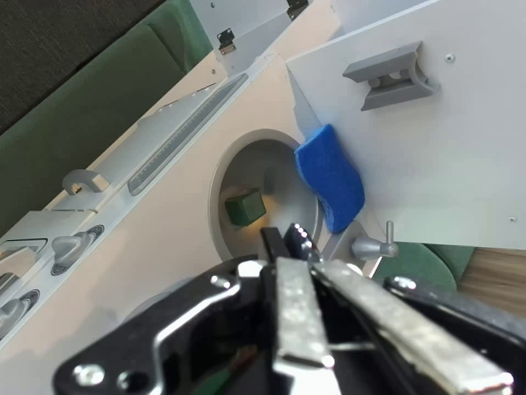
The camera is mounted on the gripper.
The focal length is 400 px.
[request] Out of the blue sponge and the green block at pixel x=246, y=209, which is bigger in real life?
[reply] blue sponge
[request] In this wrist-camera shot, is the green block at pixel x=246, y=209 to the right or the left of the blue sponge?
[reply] left
